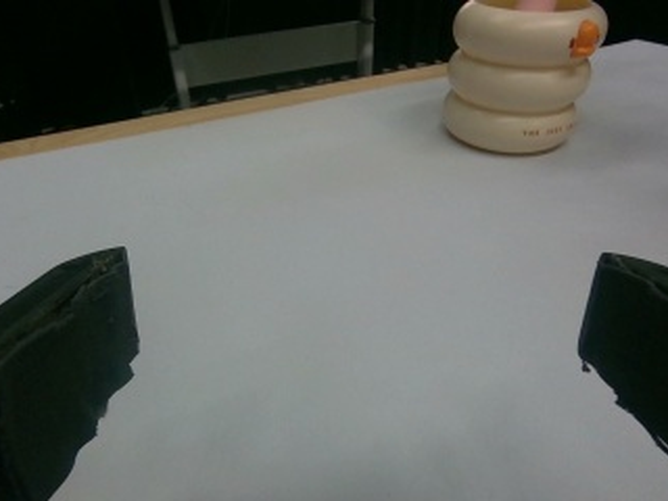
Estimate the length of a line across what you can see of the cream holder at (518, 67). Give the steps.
True size ≈ 9.7 cm
Opposite edges: (449, 65), (588, 81)
Size in pixels = √((588 - 449)² + (81 - 65)²) = 140 px
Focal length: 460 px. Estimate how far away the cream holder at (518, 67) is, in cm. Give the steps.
Depth = focal length × true size / size in pixels = 460 × 9.7 / 140 = 31.9 cm
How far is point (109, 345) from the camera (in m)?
0.079
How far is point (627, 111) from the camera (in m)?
0.409
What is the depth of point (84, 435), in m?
0.073
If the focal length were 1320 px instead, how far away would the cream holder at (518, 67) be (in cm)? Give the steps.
Depth = focal length × true size / size in pixels = 1320 × 9.7 / 140 = 91.5 cm
